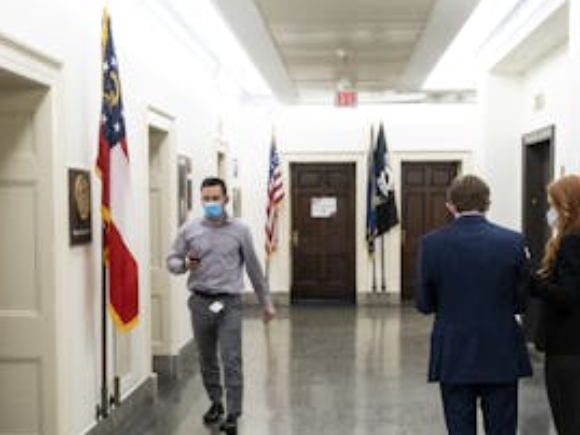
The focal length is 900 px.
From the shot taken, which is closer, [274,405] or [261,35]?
[274,405]

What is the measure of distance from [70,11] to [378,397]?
3.59m

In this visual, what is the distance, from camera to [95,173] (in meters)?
5.41

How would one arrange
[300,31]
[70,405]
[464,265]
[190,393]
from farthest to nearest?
1. [300,31]
2. [190,393]
3. [70,405]
4. [464,265]

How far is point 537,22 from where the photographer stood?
682cm

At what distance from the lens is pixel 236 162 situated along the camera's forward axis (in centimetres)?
1255

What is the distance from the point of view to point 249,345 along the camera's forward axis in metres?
9.26

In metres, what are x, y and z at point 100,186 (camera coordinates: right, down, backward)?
(-1.12, -0.18, -5.44)

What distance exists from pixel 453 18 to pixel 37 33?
4.06 metres

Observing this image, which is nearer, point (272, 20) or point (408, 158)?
point (272, 20)

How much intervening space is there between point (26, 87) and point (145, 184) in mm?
2116

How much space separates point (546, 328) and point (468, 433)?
0.60 metres

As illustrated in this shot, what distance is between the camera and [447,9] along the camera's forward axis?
284 inches

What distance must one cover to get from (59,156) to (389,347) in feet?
17.1

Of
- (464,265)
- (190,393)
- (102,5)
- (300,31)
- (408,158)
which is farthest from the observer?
(408,158)

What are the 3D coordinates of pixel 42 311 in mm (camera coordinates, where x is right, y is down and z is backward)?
(-1268, 489, -4673)

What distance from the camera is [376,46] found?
912 cm

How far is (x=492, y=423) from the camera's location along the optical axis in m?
3.78

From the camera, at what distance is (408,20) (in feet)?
25.8

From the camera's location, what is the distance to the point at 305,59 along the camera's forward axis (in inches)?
389

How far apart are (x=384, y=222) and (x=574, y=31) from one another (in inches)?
283

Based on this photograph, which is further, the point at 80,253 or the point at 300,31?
the point at 300,31

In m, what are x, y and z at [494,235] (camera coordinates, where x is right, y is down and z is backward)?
(0.87, 0.08, -3.77)
